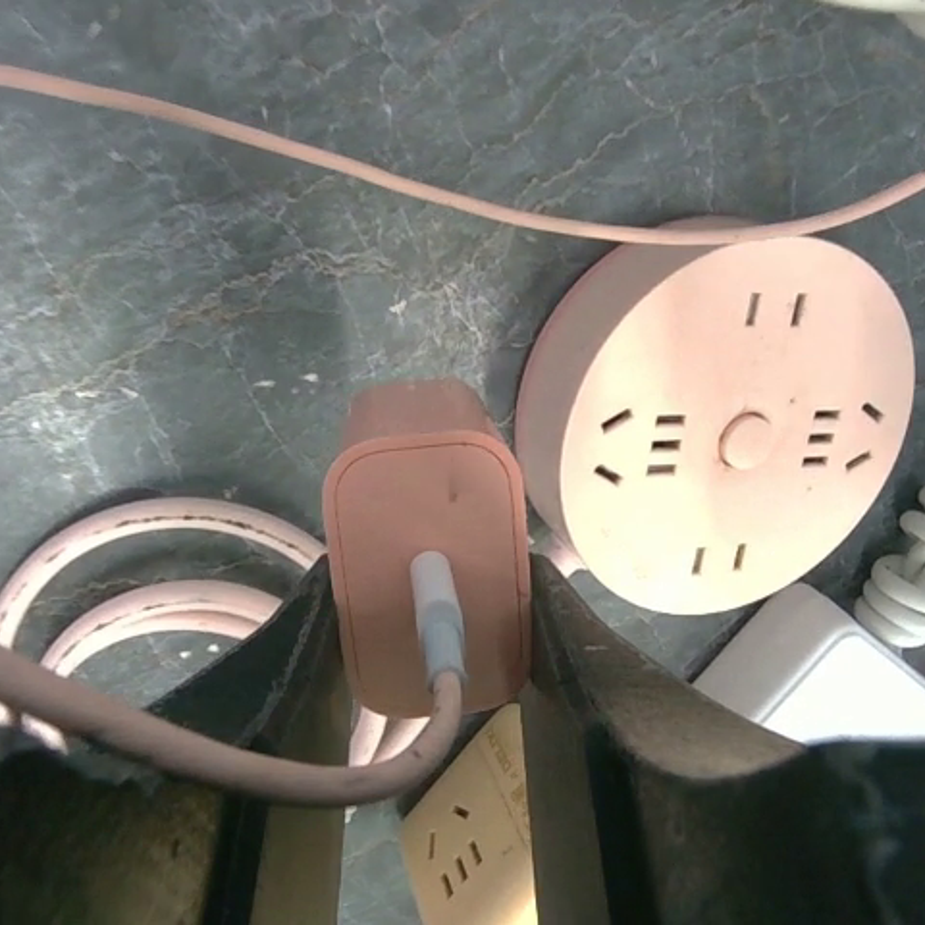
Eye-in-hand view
The forward offset of the socket at pixel (715, 403) from the gripper's fingertips along the gripper's axis is 5.6 cm.
For the fingers to line up with the socket at pixel (715, 403), the hand should shift 6.6 cm to the right.
